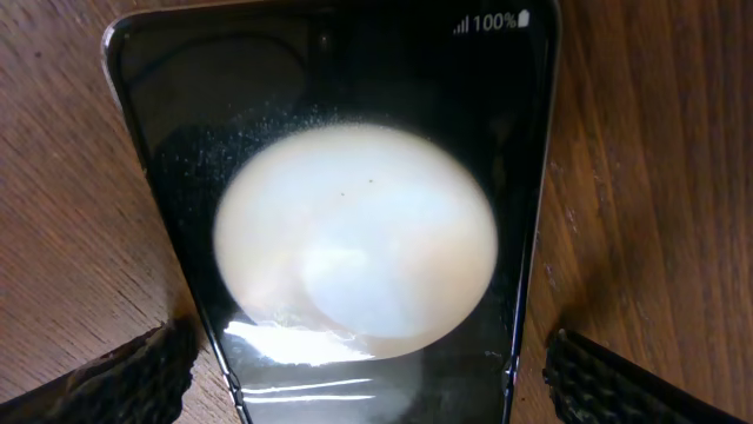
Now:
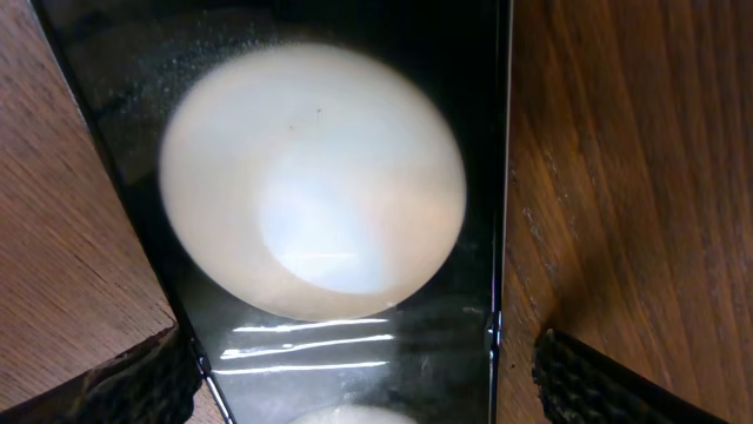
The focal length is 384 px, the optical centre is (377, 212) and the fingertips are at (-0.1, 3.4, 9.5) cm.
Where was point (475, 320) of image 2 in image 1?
[495, 363]
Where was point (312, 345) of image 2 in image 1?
[341, 379]
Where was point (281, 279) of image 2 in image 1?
[318, 320]
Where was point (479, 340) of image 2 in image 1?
[496, 381]
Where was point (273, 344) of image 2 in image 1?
[304, 377]
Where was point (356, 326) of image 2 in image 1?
[384, 362]
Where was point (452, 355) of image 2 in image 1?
[470, 392]
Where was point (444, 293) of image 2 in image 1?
[467, 338]
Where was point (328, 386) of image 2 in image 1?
[352, 417]
